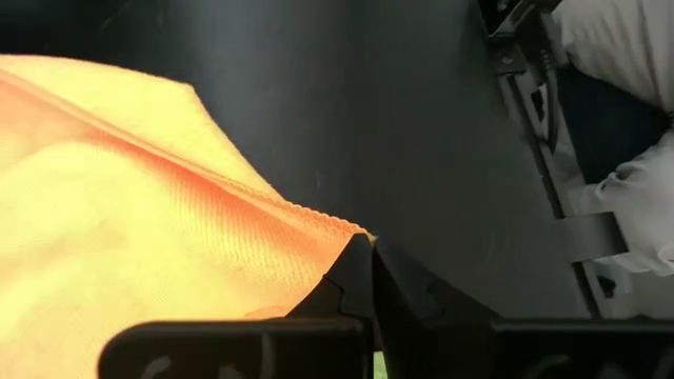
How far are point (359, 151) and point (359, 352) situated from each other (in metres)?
0.176

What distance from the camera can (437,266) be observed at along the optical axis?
18.8cm

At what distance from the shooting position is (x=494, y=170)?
0.206 metres

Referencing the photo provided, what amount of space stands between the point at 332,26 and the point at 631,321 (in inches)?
9.39

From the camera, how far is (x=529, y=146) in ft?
0.696

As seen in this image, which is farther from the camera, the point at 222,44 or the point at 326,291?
the point at 222,44

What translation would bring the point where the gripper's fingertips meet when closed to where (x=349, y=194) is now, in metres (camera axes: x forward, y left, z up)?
(0.089, 0.005, 0.018)

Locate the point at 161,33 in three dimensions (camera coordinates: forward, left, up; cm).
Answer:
(22.5, 11.9, 10.7)

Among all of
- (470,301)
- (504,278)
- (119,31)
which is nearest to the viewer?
(470,301)

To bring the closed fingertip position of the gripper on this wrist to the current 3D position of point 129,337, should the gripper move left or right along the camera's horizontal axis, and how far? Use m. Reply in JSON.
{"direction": "left", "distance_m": 0.032}

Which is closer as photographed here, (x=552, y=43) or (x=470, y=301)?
(x=470, y=301)

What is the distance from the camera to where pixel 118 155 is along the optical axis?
0.192 metres

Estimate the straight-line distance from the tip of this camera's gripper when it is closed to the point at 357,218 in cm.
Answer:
8.5

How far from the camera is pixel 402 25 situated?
0.776ft

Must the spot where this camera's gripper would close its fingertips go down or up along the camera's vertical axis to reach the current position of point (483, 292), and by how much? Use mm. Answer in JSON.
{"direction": "down", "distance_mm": 35}

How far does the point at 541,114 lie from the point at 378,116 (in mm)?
105

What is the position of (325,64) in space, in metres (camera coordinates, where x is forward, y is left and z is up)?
(0.224, 0.009, 0.085)

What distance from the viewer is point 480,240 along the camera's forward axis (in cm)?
19.3

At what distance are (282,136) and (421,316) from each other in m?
0.166

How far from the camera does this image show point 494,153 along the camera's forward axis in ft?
0.689

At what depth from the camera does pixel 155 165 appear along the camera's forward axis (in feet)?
0.631

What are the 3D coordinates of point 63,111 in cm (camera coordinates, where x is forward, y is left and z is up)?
(19.4, 15.9, 4.7)

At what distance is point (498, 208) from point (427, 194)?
0.141 feet

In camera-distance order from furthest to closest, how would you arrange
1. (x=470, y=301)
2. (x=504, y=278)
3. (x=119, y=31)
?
(x=119, y=31) → (x=504, y=278) → (x=470, y=301)

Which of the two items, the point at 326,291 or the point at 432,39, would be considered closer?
the point at 326,291

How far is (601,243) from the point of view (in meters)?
0.198

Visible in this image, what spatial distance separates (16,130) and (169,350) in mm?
231
